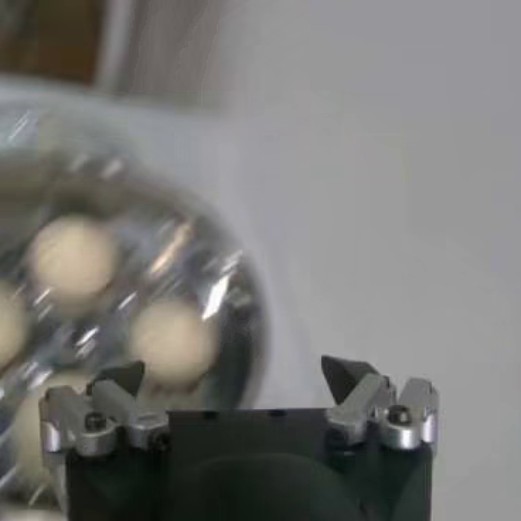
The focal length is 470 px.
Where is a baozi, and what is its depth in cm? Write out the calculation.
Pixel: (74, 255)
Endpoints: (47, 228), (103, 288)
Size in pixels = √((103 - 47)² + (288 - 228)²) = 82 px
Real size ≈ 7.3 cm
Distance = focal length × real size / size in pixels = 470 × 7.3 / 82 = 41.8 cm
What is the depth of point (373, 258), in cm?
53.1
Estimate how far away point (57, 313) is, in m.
0.405
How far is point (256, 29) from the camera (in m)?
0.795
